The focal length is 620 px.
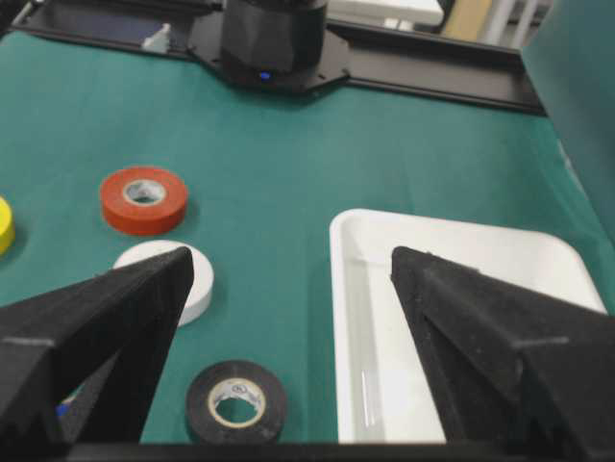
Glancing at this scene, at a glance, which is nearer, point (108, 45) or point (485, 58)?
point (108, 45)

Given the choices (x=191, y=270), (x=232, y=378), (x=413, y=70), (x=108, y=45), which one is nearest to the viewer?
(x=191, y=270)

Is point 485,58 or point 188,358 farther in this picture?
point 485,58

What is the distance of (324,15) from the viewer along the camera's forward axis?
2.432ft

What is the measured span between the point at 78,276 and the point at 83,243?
38 mm

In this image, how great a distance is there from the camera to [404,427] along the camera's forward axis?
42.8cm

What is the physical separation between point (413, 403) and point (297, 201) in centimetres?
23.0

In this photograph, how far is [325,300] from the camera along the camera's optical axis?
1.655 feet

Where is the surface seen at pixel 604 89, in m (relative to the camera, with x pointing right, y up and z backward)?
(0.323, 0.160, -0.669)

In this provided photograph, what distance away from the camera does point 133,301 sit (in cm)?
11.4

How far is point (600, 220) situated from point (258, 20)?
425mm

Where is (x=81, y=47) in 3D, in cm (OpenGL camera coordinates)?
(-26.7, 22.8, -74.3)

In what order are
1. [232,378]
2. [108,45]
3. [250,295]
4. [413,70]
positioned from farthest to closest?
[413,70] > [108,45] > [250,295] > [232,378]

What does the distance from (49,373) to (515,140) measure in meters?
0.752

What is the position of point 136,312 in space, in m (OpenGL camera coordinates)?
(-0.031, -0.014, -0.117)

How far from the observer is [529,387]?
0.275 ft

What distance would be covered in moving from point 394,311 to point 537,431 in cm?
42.9

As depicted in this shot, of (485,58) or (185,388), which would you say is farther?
(485,58)

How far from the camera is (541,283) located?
0.562 m

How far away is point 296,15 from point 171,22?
0.705ft

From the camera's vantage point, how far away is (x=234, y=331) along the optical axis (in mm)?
464

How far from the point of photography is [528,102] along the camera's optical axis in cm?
82.8

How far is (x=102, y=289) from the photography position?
0.114 meters
